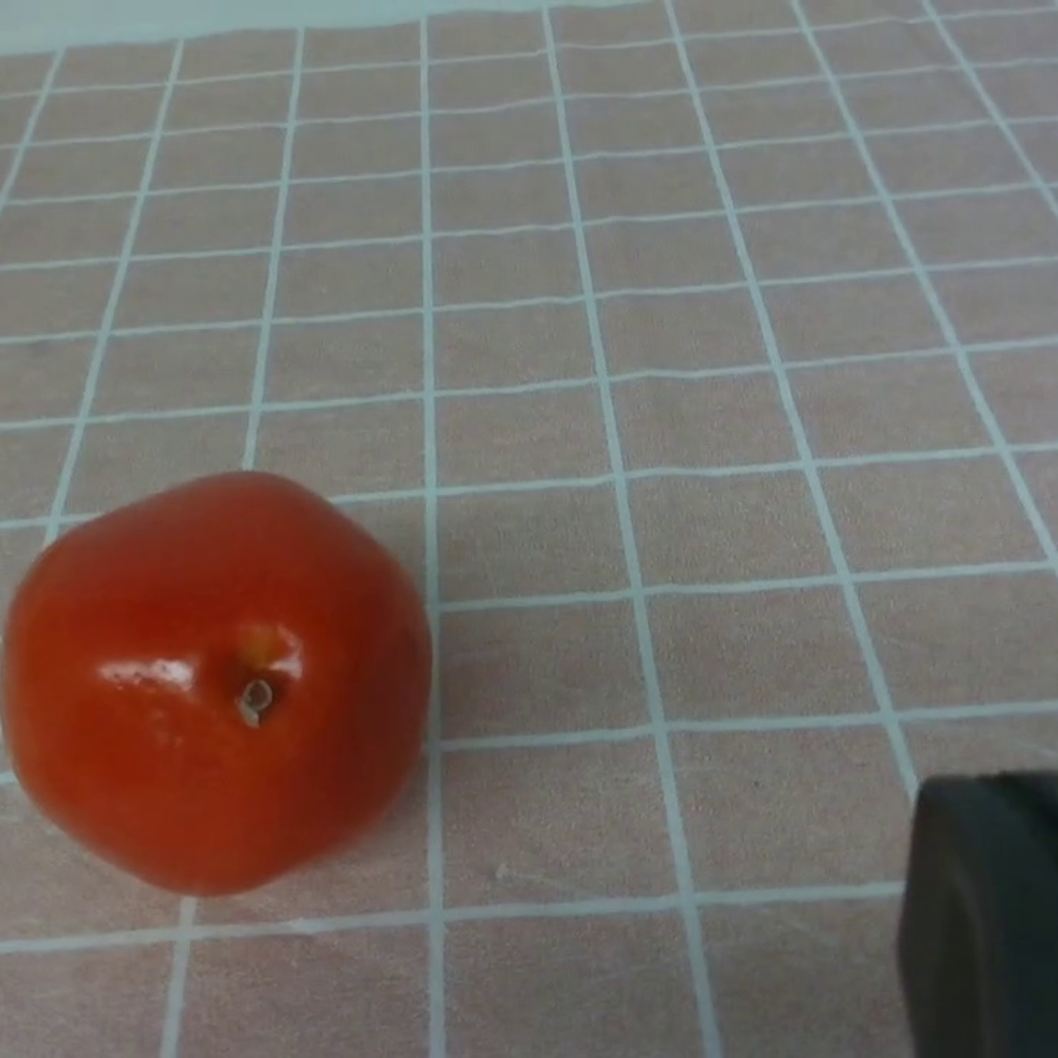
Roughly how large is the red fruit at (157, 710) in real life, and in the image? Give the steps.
True size ≈ 7.8 cm
Edges: (16, 771), (420, 598)
Size in pixels = √((420 - 16)² + (771 - 598)²) = 439 px
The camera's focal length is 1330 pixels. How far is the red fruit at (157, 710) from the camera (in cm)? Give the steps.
Depth = focal length × true size / size in pixels = 1330 × 7.8 / 439 = 23.6 cm
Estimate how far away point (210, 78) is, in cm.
51.2
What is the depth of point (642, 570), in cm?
31.8
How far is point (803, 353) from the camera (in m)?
0.368
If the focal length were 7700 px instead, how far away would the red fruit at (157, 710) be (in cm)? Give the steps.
Depth = focal length × true size / size in pixels = 7700 × 7.8 / 439 = 136.8 cm
